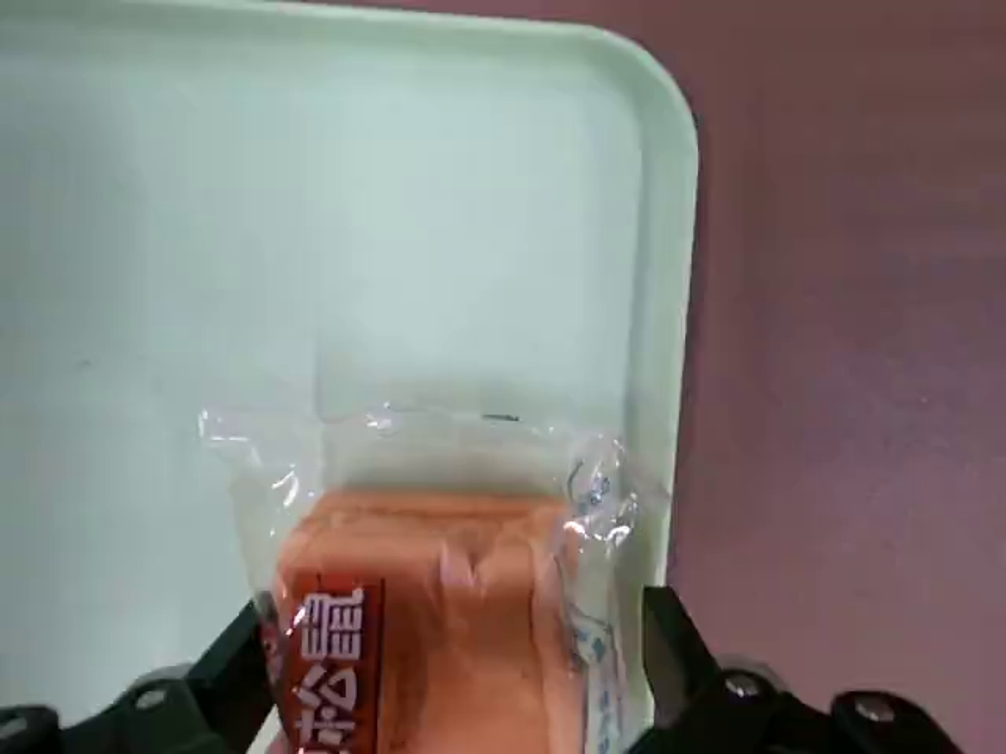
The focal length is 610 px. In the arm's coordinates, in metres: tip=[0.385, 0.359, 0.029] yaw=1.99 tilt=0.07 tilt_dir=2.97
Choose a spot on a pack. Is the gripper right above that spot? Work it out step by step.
Pack: at (440, 613)
Spot straight below the gripper: (471, 592)
Offset right in the image ≈ -0.006 m
Offset up in the image ≈ 0.006 m (as if seen from straight overhead; perspective puts the point's pixel below the landing spot)
Image right, in the arm's axes = (cos(yaw), sin(yaw)) = (cos(1.99), sin(1.99)) = (-0.407, 0.913)
Image up, in the arm's axes = (-sin(yaw), cos(yaw)) = (-0.913, -0.407)
Move = offset right * image right + offset up * image up = -0.006 * (-0.407, 0.913) + 0.006 * (-0.913, -0.407) = (-0.003, -0.008) m
New position = tip + move = (0.385, 0.359) + (-0.003, -0.008) = (0.382, 0.351) m
Distance to move = sqrt((-0.003)^2 + (-0.008)^2) = 0.009 m
Lined up (within 0.02 m)? 0.009 < 0.02, so yes
